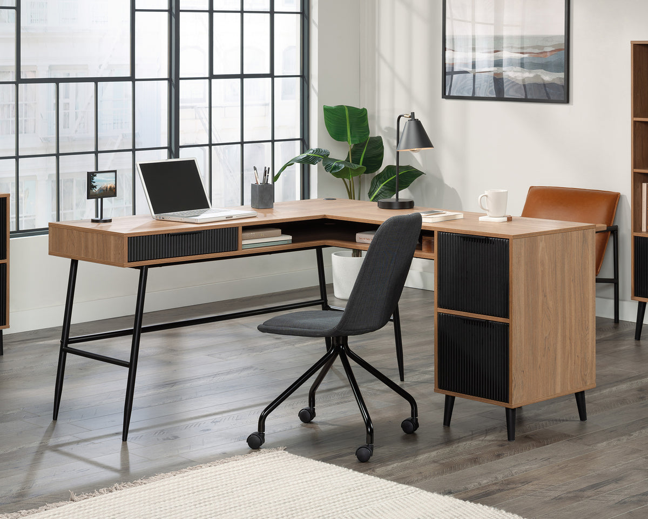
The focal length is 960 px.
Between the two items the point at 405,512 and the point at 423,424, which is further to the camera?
the point at 423,424

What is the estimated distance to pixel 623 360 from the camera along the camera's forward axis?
5.27m

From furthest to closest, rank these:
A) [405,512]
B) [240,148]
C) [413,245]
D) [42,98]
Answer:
[240,148] → [42,98] → [413,245] → [405,512]

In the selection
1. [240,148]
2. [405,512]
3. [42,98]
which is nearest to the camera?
[405,512]

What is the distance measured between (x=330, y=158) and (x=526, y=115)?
151 centimetres

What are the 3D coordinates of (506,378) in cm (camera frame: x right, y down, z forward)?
(73, 47, 385)

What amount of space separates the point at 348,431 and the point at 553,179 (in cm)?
318

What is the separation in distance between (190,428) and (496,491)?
1.40 m

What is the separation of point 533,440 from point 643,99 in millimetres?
2625

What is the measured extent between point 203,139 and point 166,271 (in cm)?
102

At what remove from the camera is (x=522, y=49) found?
6.62 metres

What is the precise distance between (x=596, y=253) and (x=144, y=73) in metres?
3.26

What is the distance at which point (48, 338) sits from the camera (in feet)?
19.3

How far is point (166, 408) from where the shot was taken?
14.6 feet

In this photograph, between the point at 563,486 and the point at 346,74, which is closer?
the point at 563,486

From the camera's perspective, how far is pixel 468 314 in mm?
3951

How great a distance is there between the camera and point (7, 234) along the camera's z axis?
5.40 m

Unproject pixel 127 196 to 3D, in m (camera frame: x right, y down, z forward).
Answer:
(-1.36, -0.43, 6.64)

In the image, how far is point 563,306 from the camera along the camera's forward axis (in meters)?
3.99

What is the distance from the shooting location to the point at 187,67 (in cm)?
690

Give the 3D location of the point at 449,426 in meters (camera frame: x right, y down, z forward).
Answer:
(0.54, 0.72, 4.14)

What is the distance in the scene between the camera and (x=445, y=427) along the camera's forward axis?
412 cm

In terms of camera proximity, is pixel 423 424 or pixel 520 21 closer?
pixel 423 424
